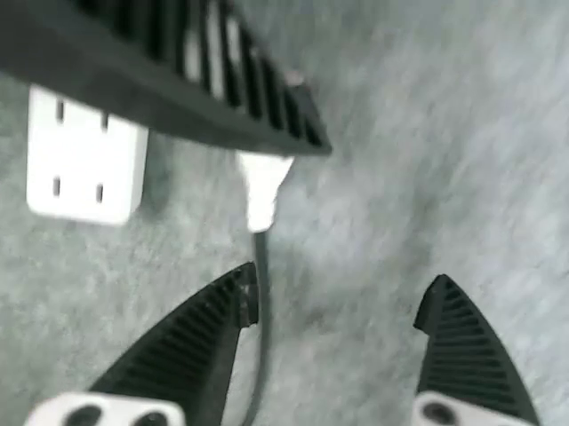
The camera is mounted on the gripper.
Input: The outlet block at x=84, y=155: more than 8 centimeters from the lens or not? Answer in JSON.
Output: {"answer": true}
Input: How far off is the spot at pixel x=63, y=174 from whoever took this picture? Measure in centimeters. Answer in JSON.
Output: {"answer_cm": 12.5}
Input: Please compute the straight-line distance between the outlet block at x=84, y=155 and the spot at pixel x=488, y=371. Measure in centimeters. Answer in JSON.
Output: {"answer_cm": 12.2}
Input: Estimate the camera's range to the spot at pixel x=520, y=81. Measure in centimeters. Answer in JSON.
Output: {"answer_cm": 15.9}
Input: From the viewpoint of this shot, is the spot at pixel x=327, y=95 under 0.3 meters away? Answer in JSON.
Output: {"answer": true}
